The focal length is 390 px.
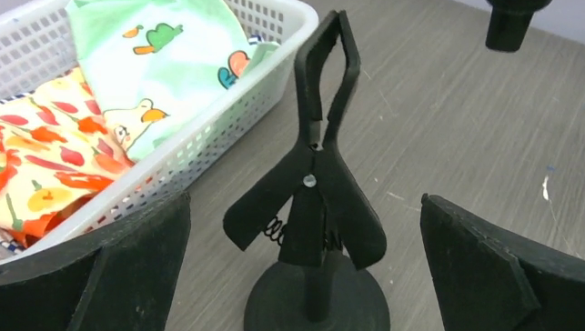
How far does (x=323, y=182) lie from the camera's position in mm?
117

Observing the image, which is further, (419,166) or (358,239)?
(419,166)

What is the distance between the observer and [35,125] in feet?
1.208

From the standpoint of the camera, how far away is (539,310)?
0.072 m

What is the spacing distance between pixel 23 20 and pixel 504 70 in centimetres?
54.3

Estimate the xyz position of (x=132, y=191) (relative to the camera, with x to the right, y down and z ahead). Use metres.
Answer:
(-0.113, 0.018, 0.285)

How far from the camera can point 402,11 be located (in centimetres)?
57.3

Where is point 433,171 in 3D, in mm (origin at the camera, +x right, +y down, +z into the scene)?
(142, 6, 387)

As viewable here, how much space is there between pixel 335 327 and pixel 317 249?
18.5 cm

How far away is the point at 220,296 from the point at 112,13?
332 millimetres

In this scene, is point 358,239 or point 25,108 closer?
point 358,239

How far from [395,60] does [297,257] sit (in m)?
0.430

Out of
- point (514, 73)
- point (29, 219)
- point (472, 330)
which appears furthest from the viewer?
point (514, 73)

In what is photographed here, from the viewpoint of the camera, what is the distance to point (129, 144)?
0.330m

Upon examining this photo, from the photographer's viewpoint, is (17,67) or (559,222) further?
(17,67)

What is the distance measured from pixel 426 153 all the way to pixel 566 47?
0.296 m

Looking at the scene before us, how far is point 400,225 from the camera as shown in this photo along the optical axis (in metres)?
0.349

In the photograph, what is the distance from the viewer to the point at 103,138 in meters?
0.378

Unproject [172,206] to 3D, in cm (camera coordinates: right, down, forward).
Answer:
(-4.0, 1.4, 13.3)

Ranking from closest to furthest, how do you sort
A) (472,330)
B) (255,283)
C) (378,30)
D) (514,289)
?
(514,289) → (472,330) → (255,283) → (378,30)

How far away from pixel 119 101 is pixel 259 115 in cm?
13.7

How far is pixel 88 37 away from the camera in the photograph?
0.429 m

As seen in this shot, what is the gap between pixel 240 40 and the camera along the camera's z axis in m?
0.425
